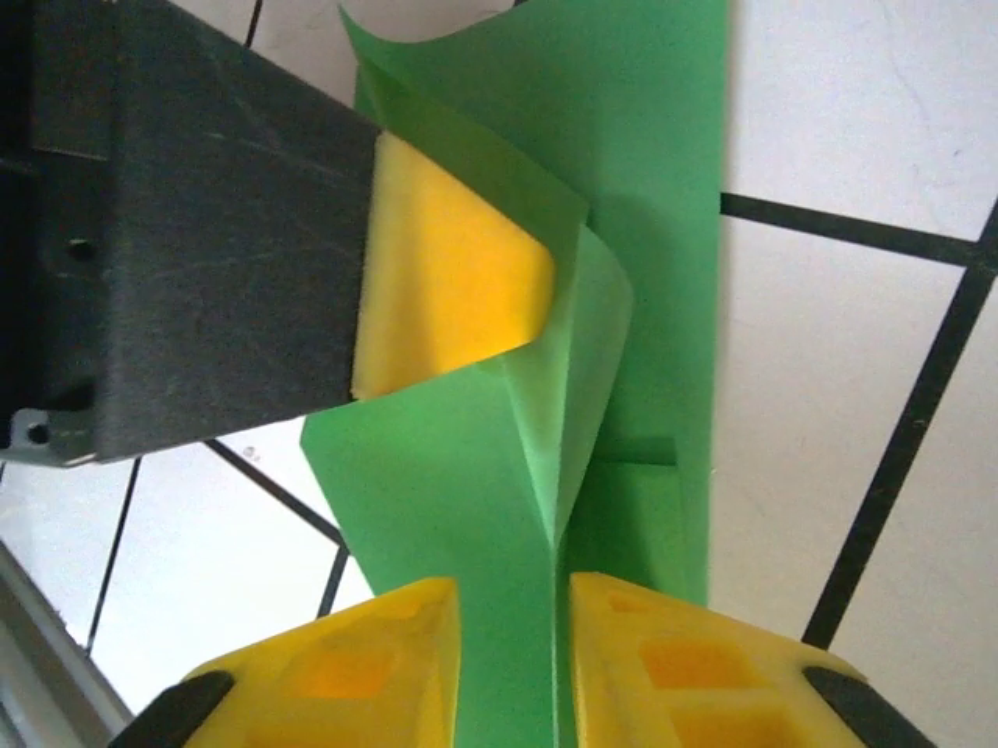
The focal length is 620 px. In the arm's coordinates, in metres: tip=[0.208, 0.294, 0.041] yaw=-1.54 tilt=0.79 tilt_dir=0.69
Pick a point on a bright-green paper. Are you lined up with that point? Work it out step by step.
Bright-green paper: at (577, 109)
Where the gripper would land if it went straight down: (590, 577)
Gap right in the picture ≈ 0.002 m
Gap up in the picture ≈ 0.094 m
Picture right, in the arm's axes = (cos(yaw), sin(yaw)) = (cos(-1.54), sin(-1.54)) = (0.031, -1.000)
Picture up, in the arm's axes = (-sin(yaw), cos(yaw)) = (1.000, 0.031)
Move = gap right × picture right + gap up × picture up = 0.002 × (0.031, -1.000) + 0.094 × (1.000, 0.031) = (0.094, 0.001) m
Target = tip + move = (0.208, 0.294) + (0.094, 0.001) = (0.302, 0.295) m
Length of the move = √(0.094² + 0.001²) = 0.094 m
Lined up (within 0.02 m)? 0.094 ≥ 0.02, so no
